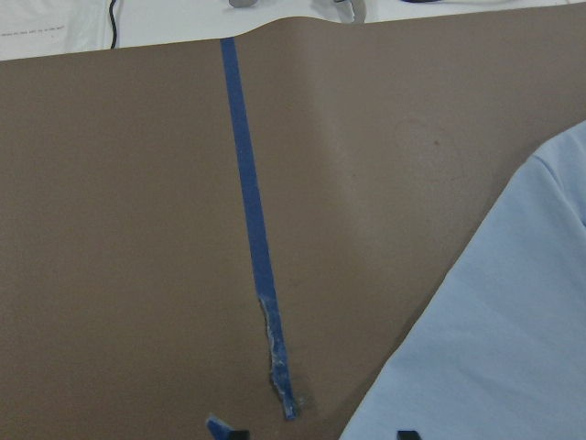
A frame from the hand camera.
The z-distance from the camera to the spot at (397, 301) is 8.8 in.
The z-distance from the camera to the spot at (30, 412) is 7.7 in.
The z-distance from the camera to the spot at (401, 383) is 8.0 in.
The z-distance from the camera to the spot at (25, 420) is 7.6 in.
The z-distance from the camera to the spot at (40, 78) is 11.4 in.
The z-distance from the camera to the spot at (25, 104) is 11.0 in.
